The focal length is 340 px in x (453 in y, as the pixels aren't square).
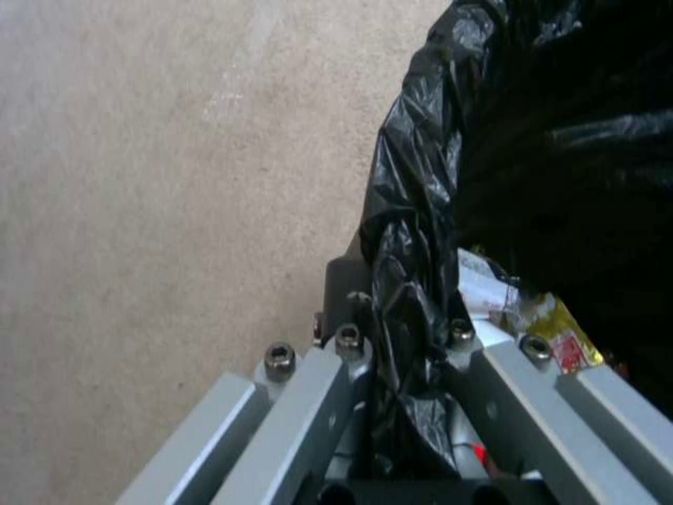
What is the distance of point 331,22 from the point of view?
517 mm

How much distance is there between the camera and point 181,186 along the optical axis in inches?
17.34

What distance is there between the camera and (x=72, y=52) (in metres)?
0.50

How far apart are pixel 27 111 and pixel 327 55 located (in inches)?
16.74

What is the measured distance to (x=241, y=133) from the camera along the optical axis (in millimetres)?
459

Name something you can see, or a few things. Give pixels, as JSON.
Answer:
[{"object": "yellow wrapper", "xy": [561, 337]}]

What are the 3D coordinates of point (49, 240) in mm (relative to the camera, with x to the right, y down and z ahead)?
(-359, -13, 427)

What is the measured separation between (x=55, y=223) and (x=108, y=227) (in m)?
0.07

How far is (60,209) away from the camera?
0.44m

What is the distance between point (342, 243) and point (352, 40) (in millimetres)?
237

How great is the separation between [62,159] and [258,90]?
0.27 meters

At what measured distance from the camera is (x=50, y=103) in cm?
47.6

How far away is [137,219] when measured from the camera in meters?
0.43

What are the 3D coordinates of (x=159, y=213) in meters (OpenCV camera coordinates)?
(-0.222, -0.038, 0.432)

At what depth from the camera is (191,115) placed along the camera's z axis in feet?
1.52
